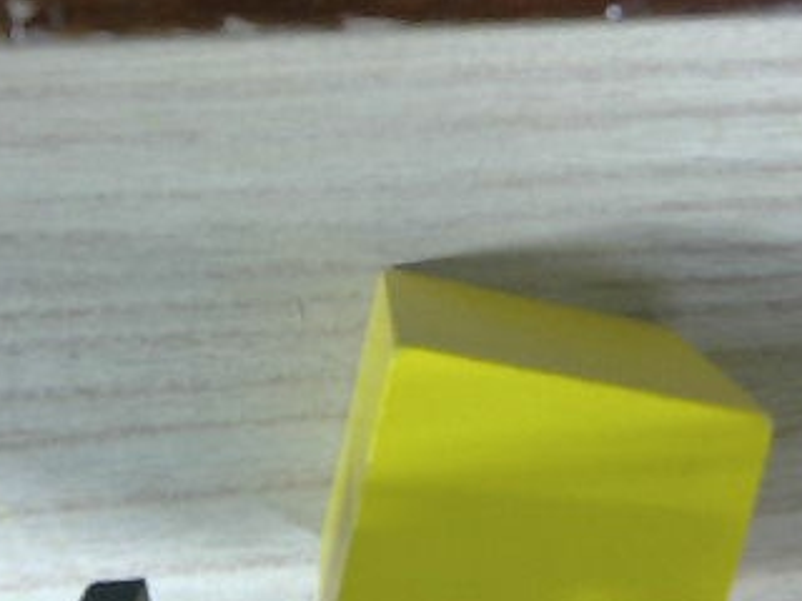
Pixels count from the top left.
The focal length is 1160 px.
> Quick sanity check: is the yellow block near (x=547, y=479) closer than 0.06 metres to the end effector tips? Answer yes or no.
Yes.
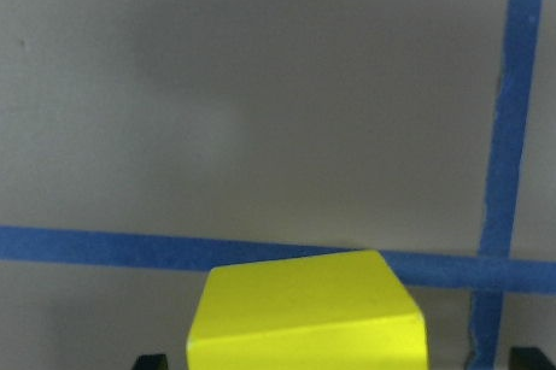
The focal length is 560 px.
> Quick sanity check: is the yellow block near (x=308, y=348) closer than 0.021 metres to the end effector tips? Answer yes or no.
No.
